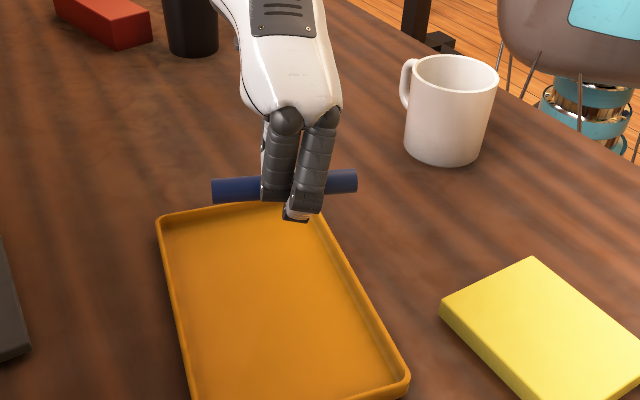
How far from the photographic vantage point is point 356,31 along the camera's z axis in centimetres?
89.1

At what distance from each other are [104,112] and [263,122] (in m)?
0.366

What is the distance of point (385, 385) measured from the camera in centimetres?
39.2

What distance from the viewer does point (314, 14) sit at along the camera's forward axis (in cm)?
31.5

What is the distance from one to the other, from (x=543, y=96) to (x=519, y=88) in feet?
4.909

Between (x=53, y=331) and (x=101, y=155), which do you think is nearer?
(x=53, y=331)

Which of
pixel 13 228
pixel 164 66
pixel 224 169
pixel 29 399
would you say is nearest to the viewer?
pixel 29 399

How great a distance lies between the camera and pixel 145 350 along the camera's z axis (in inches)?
16.21

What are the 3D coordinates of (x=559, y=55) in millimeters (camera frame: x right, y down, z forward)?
(340, -205, 826)

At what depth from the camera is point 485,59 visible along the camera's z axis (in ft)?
8.759

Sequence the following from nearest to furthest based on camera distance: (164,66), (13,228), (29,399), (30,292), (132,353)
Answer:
1. (29,399)
2. (132,353)
3. (30,292)
4. (13,228)
5. (164,66)

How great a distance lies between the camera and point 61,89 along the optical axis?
2.323 feet

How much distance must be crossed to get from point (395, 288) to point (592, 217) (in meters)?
0.221

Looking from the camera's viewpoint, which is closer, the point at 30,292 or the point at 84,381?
the point at 84,381

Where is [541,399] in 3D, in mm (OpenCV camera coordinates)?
(142, 128, 374)

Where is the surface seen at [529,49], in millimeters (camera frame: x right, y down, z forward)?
(303, -218, 842)

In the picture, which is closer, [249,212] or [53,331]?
[53,331]

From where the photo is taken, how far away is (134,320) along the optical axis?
0.433 m

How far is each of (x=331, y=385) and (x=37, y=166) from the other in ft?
1.248

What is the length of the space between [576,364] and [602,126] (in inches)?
26.11

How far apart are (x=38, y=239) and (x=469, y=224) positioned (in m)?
0.380

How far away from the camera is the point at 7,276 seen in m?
0.442

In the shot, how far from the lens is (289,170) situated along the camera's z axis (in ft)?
1.026
